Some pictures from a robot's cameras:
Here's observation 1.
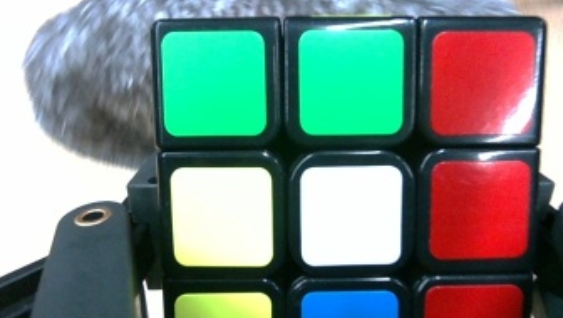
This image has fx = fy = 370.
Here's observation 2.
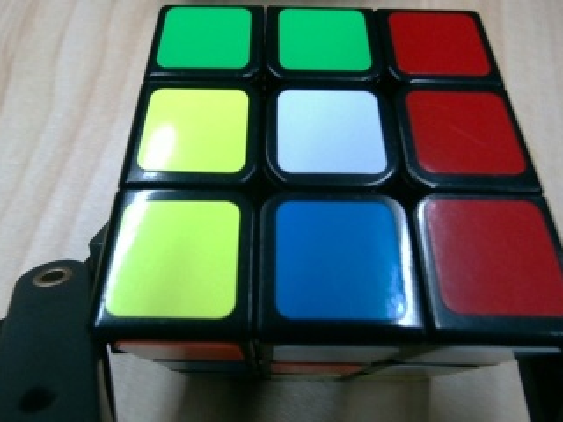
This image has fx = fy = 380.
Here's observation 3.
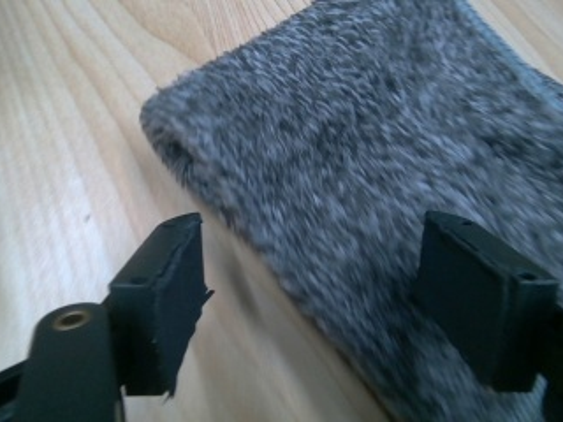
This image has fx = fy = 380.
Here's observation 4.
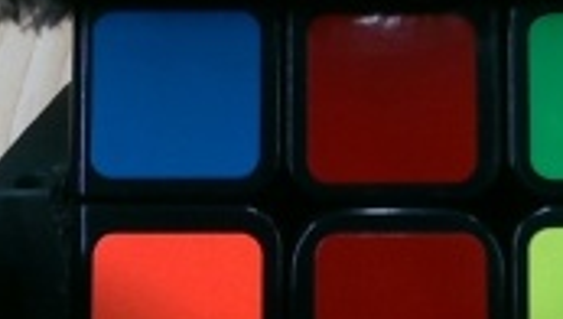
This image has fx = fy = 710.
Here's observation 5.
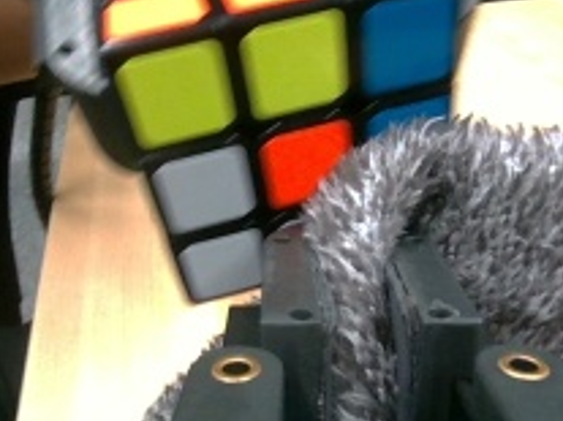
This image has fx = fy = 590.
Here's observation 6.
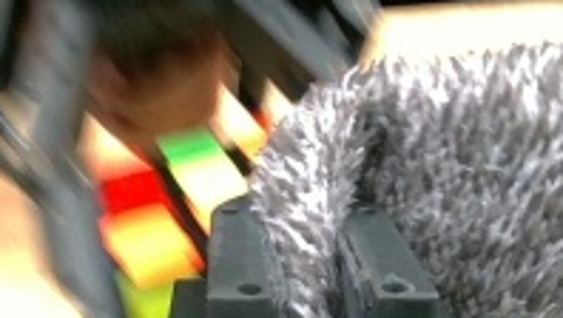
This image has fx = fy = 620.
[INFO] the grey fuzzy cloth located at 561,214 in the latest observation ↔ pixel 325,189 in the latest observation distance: 0.037 metres.
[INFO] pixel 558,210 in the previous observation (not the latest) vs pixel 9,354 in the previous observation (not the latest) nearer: Pixel 558,210 in the previous observation (not the latest).
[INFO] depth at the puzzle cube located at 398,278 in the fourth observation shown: 0.070 metres.
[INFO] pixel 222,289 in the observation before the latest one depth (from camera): 0.120 metres.
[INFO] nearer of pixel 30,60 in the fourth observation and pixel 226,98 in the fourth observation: Pixel 226,98 in the fourth observation.
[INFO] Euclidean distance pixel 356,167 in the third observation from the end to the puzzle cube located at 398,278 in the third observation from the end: 0.012 metres.
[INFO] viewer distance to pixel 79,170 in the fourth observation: 0.073 metres.
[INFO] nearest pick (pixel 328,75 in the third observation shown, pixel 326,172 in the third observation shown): Pixel 326,172 in the third observation shown.
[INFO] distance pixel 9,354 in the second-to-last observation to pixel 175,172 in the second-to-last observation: 0.271 metres.
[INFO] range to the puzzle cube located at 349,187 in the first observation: 0.067 metres.
